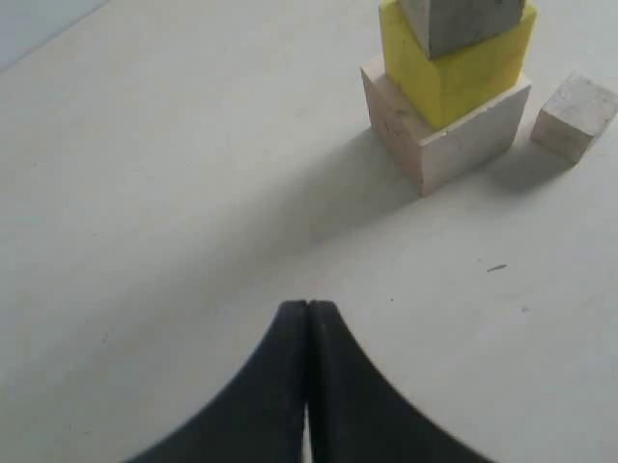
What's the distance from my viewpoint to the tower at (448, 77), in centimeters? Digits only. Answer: 25.9
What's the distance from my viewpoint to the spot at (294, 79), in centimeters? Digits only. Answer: 44.6
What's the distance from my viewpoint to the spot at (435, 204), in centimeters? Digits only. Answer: 36.8
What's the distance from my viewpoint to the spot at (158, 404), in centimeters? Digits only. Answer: 35.7
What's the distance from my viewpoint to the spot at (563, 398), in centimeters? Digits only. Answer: 30.1
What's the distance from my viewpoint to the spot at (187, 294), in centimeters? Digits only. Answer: 38.6
